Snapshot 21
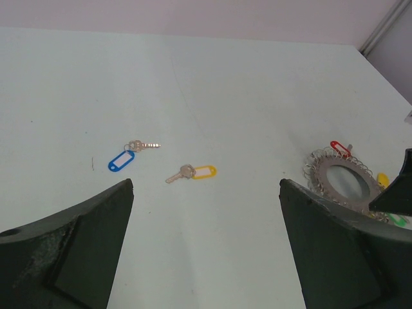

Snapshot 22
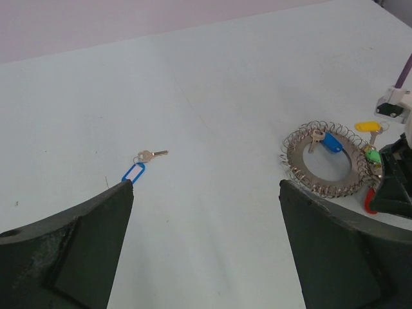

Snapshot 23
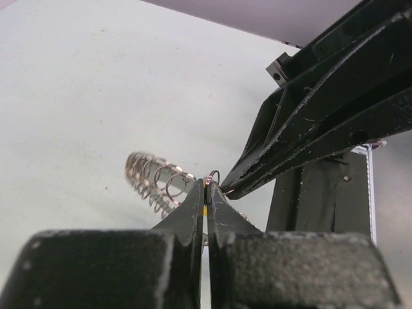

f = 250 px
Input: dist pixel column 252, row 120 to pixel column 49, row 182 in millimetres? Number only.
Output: 362
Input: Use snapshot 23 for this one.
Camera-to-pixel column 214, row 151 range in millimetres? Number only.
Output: 442
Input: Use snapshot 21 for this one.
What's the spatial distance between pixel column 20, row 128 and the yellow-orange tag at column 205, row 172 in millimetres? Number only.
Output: 315
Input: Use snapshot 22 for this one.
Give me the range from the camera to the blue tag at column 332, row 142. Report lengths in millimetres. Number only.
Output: 455
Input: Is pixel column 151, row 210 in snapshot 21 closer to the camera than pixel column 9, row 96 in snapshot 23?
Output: Yes.
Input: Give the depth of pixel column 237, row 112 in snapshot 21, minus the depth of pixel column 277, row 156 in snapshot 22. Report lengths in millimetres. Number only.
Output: 93
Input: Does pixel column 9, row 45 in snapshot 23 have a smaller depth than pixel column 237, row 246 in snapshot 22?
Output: No.
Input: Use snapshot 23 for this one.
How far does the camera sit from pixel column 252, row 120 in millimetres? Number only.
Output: 492
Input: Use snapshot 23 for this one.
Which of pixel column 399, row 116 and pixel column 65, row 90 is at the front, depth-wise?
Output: pixel column 399, row 116
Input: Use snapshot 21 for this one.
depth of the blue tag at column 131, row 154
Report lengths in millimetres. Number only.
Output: 425
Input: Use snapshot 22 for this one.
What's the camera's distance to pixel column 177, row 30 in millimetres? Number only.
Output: 653
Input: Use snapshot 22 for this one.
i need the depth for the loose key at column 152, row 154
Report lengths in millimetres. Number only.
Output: 448
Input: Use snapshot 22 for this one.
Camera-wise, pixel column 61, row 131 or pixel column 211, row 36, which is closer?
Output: pixel column 61, row 131
